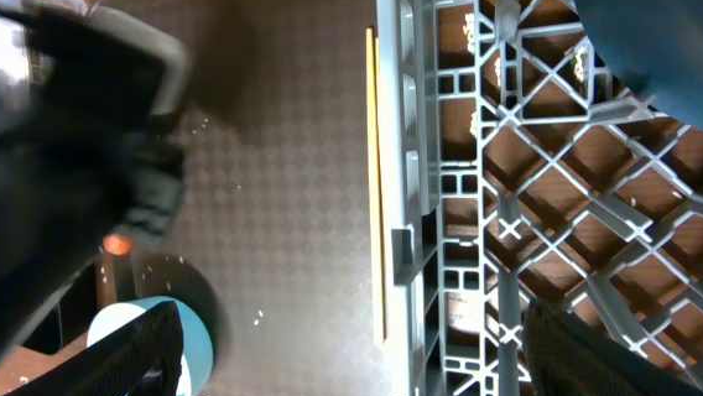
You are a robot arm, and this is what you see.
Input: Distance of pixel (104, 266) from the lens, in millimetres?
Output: Depth: 421 millimetres.
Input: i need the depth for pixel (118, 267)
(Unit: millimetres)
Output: 412 millimetres.
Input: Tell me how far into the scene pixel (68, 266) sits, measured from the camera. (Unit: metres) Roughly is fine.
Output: Depth: 0.18 metres.
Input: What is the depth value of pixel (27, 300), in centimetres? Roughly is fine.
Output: Close to 16 centimetres.
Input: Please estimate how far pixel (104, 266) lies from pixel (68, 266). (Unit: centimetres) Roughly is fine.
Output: approx 27 centimetres
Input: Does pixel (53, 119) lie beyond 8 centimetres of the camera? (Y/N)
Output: Y
